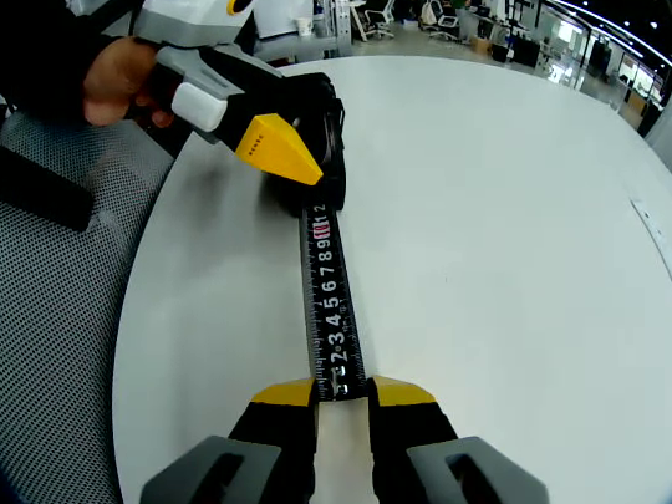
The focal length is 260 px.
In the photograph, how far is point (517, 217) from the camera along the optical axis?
177 millimetres

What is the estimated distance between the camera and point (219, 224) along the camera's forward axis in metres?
0.19

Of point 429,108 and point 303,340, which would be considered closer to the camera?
point 303,340

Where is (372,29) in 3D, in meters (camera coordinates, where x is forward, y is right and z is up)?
(2.909, 0.552, 3.373)

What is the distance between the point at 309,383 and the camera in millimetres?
96

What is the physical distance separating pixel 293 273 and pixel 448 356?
0.349 feet

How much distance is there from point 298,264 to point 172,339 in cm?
10.1

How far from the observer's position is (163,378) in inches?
5.07

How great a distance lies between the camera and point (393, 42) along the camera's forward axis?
2.81 m

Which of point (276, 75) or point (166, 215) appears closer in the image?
point (276, 75)

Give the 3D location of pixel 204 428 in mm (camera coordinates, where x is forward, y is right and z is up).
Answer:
(112, -75, -101)

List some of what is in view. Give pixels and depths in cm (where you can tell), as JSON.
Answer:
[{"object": "blade", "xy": [329, 304], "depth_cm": 13.8}, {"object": "mesh chair", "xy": [15, 322]}]

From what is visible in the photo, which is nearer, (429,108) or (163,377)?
(163,377)

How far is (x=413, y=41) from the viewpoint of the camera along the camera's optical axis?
286.4 cm

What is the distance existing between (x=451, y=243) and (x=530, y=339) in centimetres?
8.5

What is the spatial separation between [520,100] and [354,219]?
0.41 metres

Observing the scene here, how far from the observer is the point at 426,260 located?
6.40 inches

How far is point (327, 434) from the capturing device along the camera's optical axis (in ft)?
0.36
